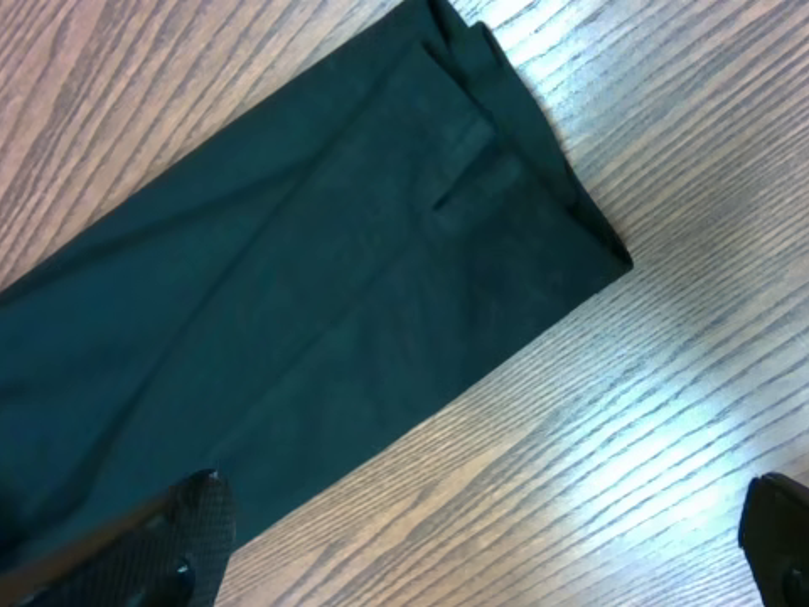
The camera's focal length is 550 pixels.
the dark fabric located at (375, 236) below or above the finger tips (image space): Above
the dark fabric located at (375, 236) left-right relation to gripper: Left
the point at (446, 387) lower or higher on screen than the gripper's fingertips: Higher
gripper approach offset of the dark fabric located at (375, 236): 17 cm
